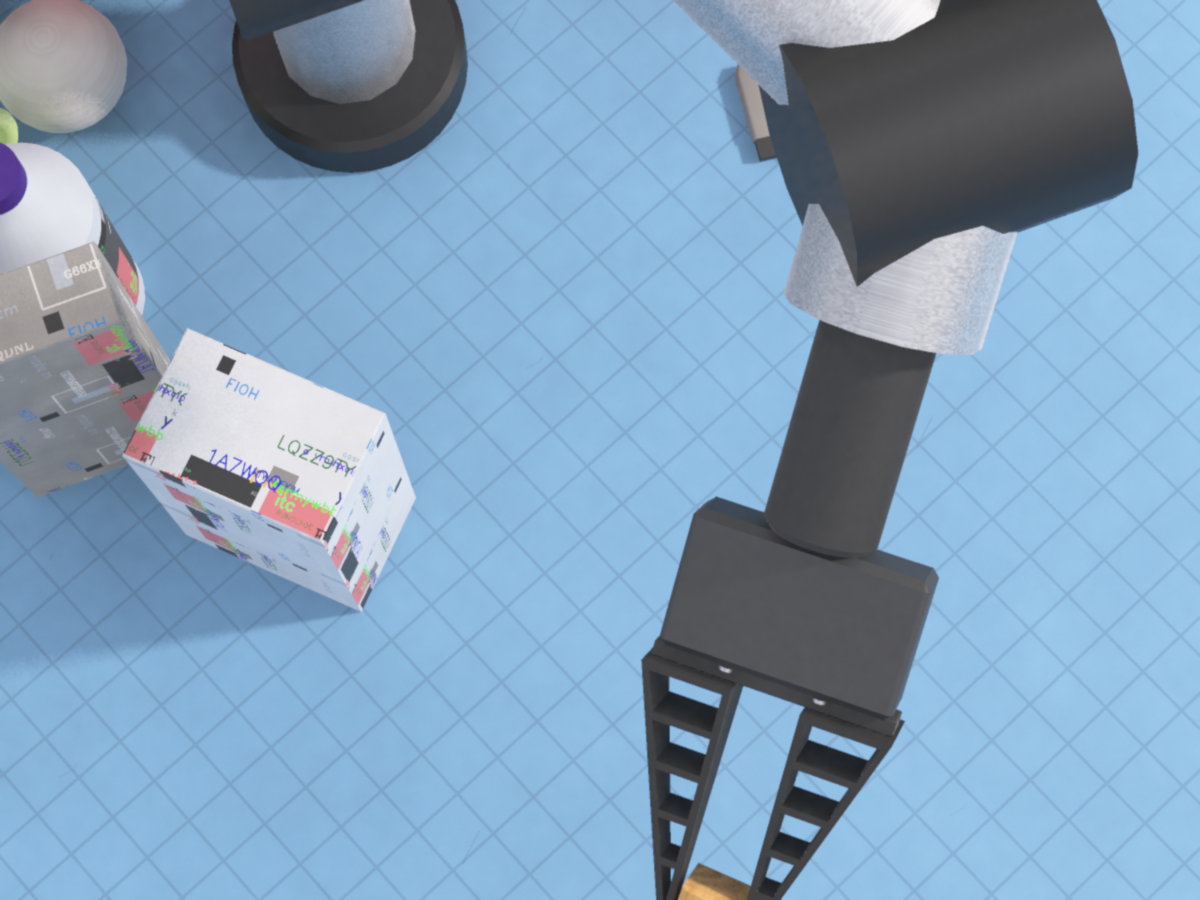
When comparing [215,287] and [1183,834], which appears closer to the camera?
[1183,834]

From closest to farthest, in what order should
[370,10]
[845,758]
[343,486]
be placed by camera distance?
[845,758]
[343,486]
[370,10]

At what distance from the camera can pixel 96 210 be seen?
1.080 m

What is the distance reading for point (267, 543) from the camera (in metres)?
1.066

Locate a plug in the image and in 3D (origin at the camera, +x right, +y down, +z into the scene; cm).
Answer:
(754, 114), at (7.7, -16.8, 119.9)

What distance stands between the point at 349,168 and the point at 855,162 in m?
0.507

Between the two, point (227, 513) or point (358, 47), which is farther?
point (358, 47)

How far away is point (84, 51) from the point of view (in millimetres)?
1156

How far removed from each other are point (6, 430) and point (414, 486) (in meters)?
0.203

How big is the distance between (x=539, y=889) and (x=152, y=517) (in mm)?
259

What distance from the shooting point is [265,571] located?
1.152 metres

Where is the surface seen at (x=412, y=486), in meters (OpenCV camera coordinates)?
(-0.091, 0.018, 1.161)

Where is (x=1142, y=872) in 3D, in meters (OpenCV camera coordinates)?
(0.252, 0.196, 1.111)

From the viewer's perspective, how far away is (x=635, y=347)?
117.8 centimetres

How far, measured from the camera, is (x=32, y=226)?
1.045 meters

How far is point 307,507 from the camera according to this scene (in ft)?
3.283

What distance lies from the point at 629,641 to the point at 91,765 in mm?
261

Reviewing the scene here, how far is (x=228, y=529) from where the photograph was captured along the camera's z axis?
3.536 ft
